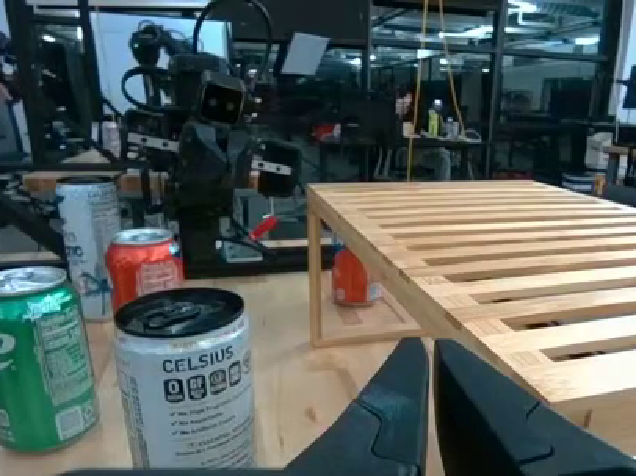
The red can at (141, 252): nearer than 31 cm to the end effector's fingertips? True or false?
False
Check the distance from my fingertips to the black-topped can at (184, 354). [centimeters]
It measures 13.4 cm.
distance left right from fingers to the green can at (27, 326) in centimeters?
25.0 cm left.
fingers to the dark lid at (184, 312) how far
[centimeters]
Distance is 15.5 cm.
